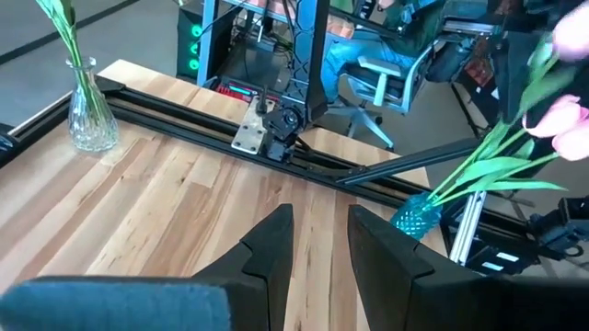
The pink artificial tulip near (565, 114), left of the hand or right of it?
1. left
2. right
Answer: 2.
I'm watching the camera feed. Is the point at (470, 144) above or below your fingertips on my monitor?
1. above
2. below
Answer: 1.
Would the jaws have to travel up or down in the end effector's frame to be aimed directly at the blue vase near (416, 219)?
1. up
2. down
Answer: 2.
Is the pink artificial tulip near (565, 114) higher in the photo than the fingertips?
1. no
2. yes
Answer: 2.
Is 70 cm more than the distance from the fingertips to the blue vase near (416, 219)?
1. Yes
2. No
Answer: 1.
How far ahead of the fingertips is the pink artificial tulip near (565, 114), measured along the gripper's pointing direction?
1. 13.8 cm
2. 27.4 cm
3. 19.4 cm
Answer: 1.
